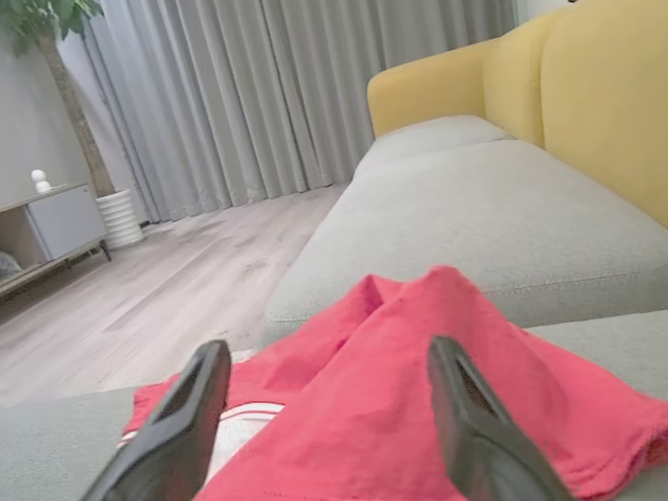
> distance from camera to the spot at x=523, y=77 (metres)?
around 1.58 meters
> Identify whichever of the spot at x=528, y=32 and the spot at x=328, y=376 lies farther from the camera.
the spot at x=528, y=32
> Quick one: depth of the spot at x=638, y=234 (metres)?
around 0.60 meters
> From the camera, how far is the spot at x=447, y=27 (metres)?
around 3.37 meters
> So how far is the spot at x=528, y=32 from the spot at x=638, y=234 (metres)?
around 1.22 meters
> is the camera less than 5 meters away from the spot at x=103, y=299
yep
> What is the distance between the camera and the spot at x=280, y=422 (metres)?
around 0.26 meters
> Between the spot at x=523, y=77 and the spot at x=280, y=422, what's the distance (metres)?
around 1.58 meters
